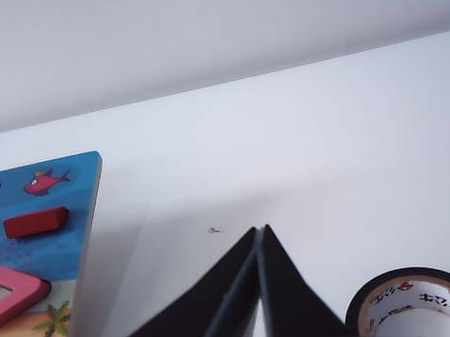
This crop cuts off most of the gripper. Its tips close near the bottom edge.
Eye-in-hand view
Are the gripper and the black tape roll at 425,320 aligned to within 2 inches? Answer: no
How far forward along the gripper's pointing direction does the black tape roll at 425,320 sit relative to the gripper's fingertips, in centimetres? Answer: about 8.0 centimetres
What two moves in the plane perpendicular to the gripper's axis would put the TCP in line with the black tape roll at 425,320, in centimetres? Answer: 7.7 centimetres to the right and 9.6 centimetres down
